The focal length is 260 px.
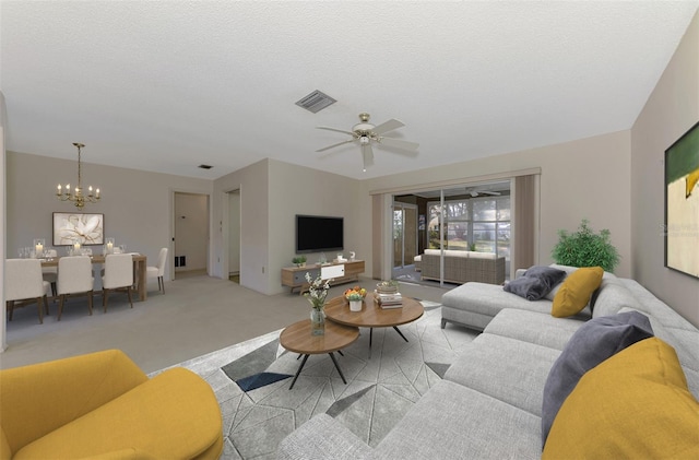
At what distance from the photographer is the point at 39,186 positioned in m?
4.62

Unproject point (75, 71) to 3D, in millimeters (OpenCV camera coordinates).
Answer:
(-2267, -1312, 2133)

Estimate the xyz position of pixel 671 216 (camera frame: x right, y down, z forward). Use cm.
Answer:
(239, -10, 191)

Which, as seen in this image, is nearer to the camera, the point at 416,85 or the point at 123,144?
the point at 416,85

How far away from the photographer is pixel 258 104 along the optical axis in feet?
8.84

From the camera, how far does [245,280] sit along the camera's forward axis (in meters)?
5.39

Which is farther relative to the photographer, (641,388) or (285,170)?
(285,170)

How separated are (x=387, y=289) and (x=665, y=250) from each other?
7.51 feet

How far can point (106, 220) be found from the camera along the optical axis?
5.26 meters

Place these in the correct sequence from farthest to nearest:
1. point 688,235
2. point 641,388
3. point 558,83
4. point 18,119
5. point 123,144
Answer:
1. point 123,144
2. point 18,119
3. point 558,83
4. point 688,235
5. point 641,388

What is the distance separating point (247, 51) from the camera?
1892mm

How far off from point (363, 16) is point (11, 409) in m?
2.53

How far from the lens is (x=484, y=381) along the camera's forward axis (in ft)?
4.37

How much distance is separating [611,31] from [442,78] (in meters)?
1.06

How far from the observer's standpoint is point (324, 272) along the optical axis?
512cm

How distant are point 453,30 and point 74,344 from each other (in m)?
4.46

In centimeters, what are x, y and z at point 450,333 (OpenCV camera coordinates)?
(112, 116, 287)

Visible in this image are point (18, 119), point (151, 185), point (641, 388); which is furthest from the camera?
point (151, 185)

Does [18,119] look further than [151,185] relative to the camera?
No

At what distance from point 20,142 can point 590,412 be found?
22.2ft

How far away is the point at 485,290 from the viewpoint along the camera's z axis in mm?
3057

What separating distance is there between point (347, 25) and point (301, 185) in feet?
12.5

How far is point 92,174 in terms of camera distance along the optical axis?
5.09m
